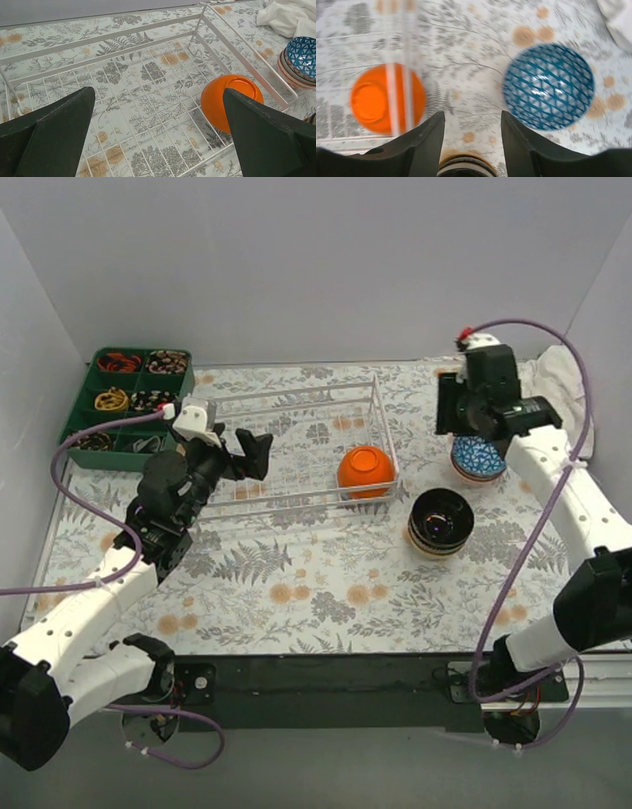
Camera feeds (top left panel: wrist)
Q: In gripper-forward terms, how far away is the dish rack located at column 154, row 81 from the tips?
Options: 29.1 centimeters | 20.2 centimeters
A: 20.2 centimeters
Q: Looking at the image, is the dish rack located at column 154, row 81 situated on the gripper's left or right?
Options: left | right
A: left
